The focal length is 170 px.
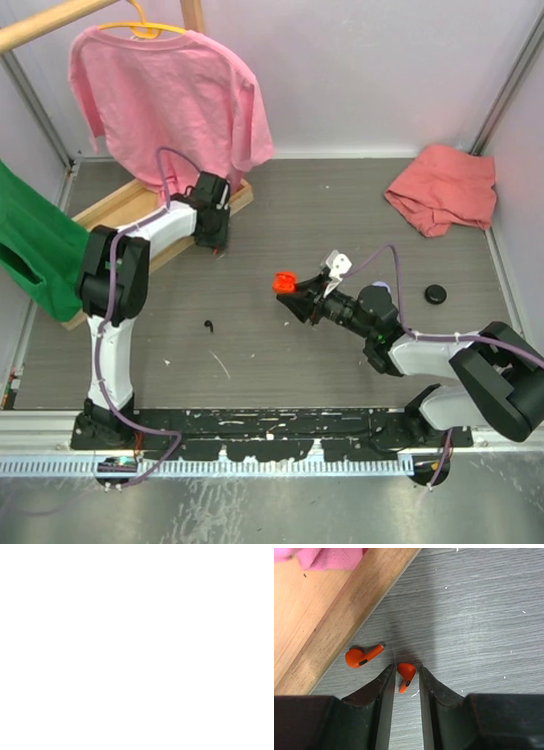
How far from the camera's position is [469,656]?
0.15m

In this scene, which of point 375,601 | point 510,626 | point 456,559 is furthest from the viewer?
point 510,626

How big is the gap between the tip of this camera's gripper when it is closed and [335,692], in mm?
73

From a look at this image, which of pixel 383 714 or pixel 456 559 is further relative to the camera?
pixel 456 559

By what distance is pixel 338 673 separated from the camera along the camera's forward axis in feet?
0.49

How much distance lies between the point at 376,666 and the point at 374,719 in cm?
9.0

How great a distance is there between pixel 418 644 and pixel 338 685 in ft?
0.28

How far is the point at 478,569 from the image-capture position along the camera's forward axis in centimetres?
12.0

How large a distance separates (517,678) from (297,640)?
0.20 meters

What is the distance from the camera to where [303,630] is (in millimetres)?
128

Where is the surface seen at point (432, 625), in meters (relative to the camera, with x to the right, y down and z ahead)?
(0.019, -0.020, 0.136)

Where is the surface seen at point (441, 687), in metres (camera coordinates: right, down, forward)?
(0.018, 0.021, 0.093)

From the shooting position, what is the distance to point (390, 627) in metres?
0.14

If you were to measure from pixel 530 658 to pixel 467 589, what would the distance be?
0.09m

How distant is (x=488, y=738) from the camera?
0.03 meters

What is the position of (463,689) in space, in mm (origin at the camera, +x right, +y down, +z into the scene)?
(53, 39, 162)

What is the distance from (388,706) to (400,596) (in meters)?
0.08

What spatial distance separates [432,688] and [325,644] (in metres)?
0.06

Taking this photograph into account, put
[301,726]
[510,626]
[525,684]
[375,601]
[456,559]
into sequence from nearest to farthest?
[301,726] → [375,601] → [456,559] → [510,626] → [525,684]

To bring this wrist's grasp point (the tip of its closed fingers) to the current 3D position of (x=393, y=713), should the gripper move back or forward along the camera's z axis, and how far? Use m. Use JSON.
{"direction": "forward", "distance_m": 0.021}

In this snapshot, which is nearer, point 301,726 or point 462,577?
point 301,726

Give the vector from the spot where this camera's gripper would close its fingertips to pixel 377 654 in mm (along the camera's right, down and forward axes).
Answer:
(-24, -13, -12)

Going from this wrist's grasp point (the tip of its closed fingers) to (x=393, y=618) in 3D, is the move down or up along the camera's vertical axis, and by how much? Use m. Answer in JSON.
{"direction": "up", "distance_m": 0.042}

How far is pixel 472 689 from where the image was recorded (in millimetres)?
163

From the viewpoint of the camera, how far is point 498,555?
0.384ft

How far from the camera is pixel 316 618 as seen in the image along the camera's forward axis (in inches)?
4.92

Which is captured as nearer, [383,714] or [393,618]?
[383,714]
